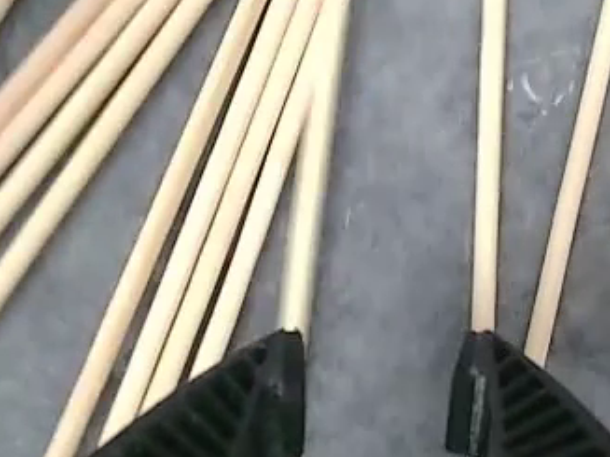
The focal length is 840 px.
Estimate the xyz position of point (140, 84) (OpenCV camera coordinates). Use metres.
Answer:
(-0.037, -0.032, 0.193)

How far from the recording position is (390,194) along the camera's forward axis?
20.5cm

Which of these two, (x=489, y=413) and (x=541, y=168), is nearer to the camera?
(x=489, y=413)

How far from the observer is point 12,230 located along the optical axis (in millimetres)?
195

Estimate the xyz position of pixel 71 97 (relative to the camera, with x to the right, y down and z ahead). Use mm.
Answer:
(-52, -29, 192)

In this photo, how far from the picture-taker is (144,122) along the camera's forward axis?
0.650 feet

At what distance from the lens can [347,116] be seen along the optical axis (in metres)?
0.203

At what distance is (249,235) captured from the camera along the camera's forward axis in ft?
0.646

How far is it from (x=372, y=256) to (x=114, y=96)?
0.232ft

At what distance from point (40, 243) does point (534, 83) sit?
125 mm

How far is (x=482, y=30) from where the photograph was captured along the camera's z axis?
206mm

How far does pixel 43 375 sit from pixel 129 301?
0.084ft

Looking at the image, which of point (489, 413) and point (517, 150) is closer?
point (489, 413)

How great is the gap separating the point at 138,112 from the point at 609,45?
0.118m

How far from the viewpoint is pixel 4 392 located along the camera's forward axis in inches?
7.70

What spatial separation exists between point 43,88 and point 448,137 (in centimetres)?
9.4

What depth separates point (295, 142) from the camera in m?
0.198

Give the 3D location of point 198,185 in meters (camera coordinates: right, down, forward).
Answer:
(-0.025, -0.010, 0.199)

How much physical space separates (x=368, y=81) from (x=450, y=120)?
0.075 ft

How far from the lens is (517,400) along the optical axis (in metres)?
0.114
